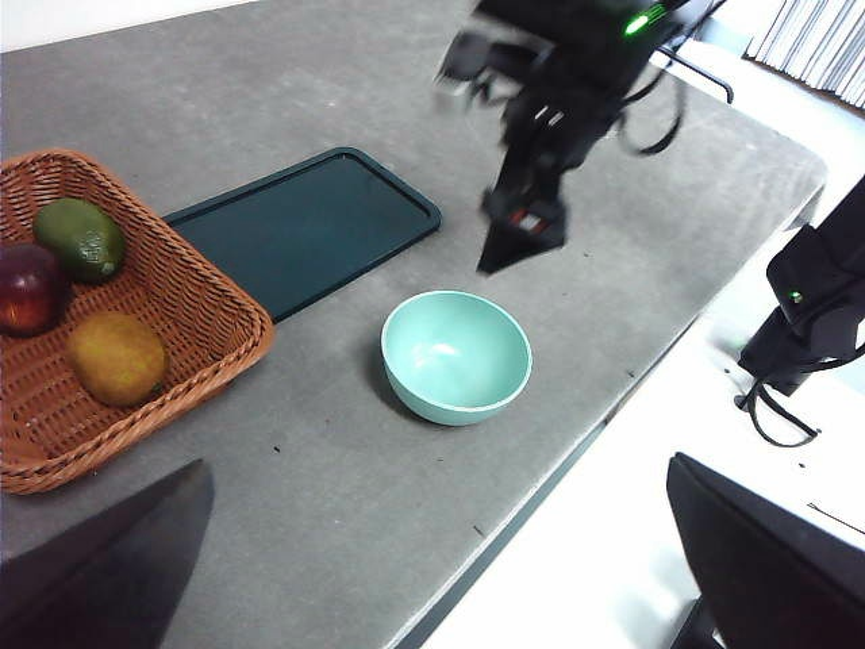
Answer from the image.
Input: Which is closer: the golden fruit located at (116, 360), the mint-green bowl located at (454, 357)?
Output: the golden fruit
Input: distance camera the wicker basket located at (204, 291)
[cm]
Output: 47.3 cm
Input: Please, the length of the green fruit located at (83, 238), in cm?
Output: 7.4 cm
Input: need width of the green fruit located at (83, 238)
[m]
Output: 0.050 m
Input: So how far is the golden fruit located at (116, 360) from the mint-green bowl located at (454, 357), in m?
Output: 0.259 m
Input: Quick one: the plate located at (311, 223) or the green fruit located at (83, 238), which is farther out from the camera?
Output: the plate
